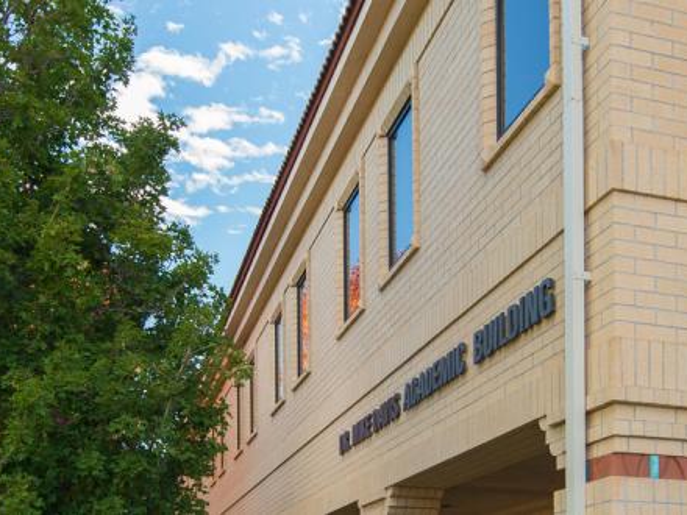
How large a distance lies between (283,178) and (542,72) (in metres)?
9.76

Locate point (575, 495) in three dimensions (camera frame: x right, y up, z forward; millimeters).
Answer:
(1224, -1256, 8185)

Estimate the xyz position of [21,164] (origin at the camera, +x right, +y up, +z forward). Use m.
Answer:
(-2.66, 0.77, 12.83)

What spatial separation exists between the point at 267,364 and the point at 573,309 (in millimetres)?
15170

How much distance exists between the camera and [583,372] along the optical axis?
825cm

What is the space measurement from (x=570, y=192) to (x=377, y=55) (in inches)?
225

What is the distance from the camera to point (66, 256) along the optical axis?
11973 mm

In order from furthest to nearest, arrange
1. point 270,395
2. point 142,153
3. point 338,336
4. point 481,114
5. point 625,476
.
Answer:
point 270,395
point 338,336
point 142,153
point 481,114
point 625,476

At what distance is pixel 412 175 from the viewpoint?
42.3ft

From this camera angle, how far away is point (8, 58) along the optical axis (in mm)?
12756

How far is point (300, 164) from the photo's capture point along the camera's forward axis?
58.4 feet

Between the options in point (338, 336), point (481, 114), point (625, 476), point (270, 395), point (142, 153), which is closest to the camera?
point (625, 476)

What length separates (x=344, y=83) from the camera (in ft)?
49.2

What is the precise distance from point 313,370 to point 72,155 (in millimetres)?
5901

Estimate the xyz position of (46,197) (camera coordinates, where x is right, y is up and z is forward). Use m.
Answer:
(-2.52, 0.51, 13.16)

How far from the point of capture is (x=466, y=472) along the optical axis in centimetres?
1204

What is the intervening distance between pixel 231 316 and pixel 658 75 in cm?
1884

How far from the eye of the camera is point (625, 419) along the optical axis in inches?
316

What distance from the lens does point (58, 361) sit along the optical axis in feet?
39.0

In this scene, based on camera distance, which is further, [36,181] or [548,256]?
[36,181]

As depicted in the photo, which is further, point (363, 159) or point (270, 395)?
point (270, 395)

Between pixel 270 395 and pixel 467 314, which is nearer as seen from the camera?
pixel 467 314

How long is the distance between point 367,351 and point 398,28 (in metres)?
3.02
